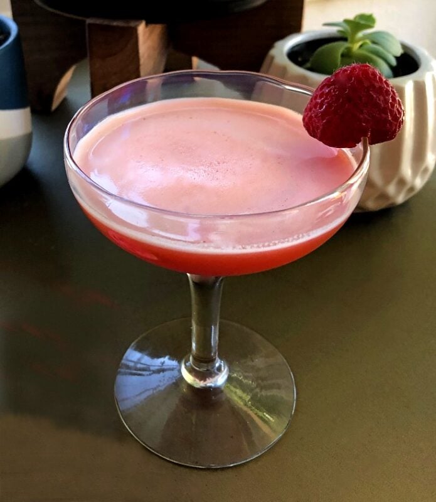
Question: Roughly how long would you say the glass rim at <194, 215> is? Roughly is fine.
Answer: 9 centimetres.

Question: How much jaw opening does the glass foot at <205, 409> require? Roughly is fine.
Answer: 7 centimetres.

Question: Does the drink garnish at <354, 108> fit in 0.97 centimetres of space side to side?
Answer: No.

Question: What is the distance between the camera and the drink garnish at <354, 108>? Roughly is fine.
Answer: 26 centimetres.

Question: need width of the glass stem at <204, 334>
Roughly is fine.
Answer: 1 centimetre.

